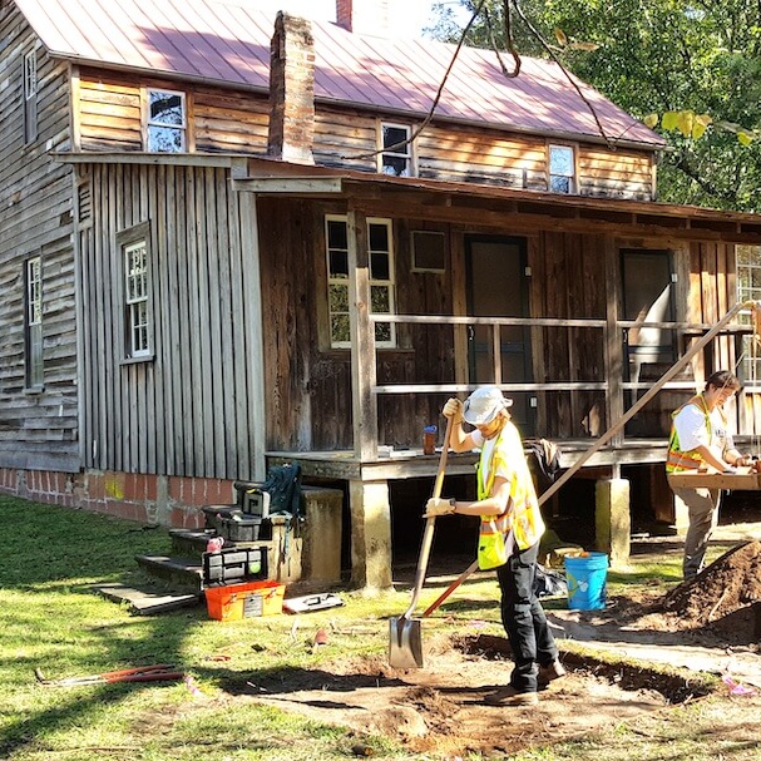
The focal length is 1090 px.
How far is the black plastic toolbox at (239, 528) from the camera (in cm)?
913.3
